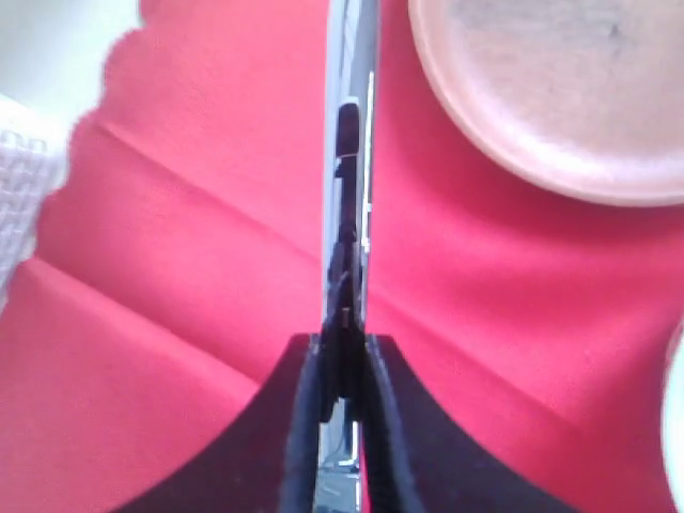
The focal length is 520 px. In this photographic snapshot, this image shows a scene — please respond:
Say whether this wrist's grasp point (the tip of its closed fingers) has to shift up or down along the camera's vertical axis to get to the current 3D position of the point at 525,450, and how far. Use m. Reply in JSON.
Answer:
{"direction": "down", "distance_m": 0.048}

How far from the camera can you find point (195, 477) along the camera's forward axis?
0.214ft

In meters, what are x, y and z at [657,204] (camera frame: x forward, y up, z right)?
(0.176, 0.009, 0.105)

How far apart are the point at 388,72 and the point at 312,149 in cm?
4.0

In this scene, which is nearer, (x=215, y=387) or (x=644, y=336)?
(x=644, y=336)

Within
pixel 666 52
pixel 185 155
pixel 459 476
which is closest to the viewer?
pixel 459 476

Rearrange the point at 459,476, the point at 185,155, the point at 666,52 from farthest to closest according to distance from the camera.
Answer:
the point at 185,155
the point at 666,52
the point at 459,476

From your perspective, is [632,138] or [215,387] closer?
[632,138]

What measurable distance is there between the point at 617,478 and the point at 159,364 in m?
0.178

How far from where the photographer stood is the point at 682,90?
0.175 meters

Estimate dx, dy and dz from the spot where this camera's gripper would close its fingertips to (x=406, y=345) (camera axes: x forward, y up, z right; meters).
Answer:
(0.081, -0.011, 0.024)

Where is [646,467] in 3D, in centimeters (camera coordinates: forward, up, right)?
(18.9, -8.4, 10.9)

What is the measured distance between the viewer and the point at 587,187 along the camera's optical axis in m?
0.181

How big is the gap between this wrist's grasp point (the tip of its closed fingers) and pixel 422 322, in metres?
0.086

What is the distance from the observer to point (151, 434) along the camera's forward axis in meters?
0.218

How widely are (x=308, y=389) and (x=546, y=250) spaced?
131 millimetres

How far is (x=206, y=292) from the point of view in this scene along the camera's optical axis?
0.211 meters

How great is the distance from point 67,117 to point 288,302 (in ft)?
0.395

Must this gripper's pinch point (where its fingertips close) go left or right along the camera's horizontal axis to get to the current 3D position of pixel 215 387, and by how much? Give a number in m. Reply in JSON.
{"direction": "left", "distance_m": 0.052}

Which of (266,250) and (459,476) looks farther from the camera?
(266,250)

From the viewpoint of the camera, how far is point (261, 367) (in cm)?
20.9

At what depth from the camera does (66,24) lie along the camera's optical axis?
0.219m

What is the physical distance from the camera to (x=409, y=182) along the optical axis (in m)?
0.198

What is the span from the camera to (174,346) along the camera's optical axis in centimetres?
21.4

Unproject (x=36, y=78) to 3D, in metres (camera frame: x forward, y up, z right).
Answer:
(0.222, 0.064, -0.126)

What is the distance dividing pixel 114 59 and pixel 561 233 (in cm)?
18.7

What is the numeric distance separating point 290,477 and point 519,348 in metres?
0.149
